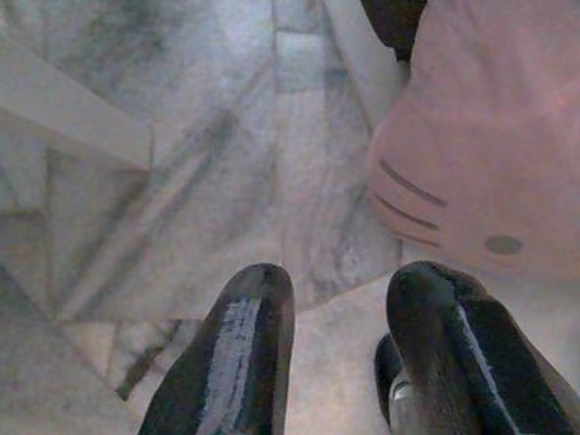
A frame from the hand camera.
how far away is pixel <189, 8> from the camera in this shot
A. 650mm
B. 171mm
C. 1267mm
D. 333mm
A.
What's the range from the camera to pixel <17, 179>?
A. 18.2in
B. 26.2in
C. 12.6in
B.
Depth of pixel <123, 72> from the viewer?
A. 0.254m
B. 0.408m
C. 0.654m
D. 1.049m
C.
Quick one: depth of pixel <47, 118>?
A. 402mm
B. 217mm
A.
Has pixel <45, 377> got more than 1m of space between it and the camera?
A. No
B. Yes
A.
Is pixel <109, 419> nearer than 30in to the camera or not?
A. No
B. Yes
B.
